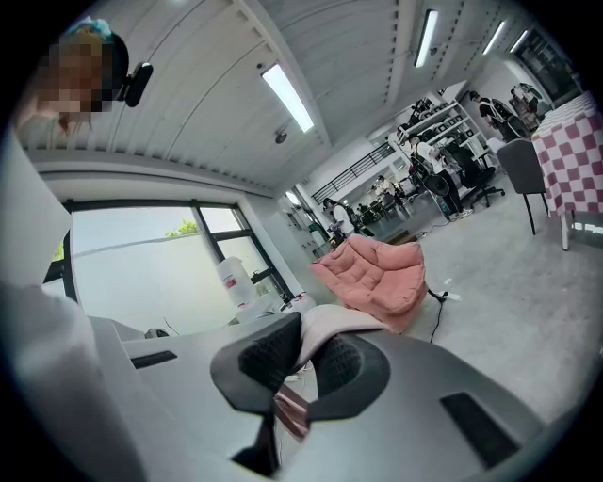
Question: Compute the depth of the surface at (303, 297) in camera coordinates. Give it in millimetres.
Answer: 2042 millimetres

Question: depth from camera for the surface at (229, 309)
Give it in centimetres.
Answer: 156.1 centimetres

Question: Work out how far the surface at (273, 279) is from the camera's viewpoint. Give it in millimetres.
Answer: 2618 millimetres

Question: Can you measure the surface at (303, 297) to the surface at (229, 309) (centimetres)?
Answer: 103.7 centimetres

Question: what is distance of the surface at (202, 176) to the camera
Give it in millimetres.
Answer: 1745 millimetres

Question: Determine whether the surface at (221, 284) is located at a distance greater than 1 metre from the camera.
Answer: yes

